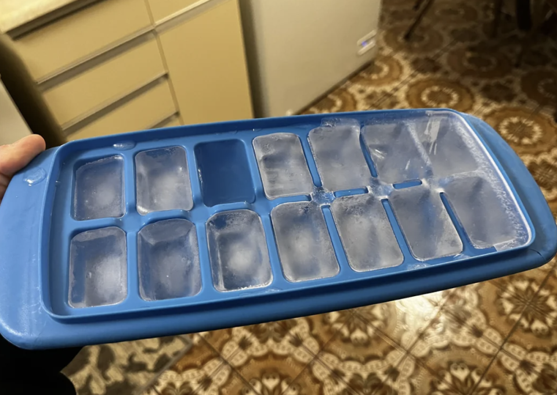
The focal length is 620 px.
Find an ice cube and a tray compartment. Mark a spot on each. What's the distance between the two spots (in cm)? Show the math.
Ice cube: pixel (168, 260), depth ≈ 32.3 cm
Tray compartment: pixel (98, 268), depth ≈ 31.7 cm
Offset in the image plane ≈ 3.5 cm
Depth offset = 32.3 - 31.7 = 0.6 cm
Straight-line distance = √(offset in the image plane² + depth offset²) = √(3.5² + 0.6²) = 3.6 cm
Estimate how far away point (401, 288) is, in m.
0.296
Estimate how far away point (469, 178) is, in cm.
33.8
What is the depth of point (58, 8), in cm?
40.9
